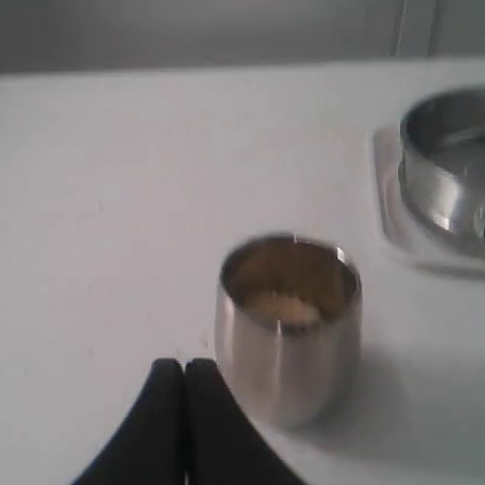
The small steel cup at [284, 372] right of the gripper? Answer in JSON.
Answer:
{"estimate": true}
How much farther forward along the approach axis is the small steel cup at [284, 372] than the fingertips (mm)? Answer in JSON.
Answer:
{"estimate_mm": 119}
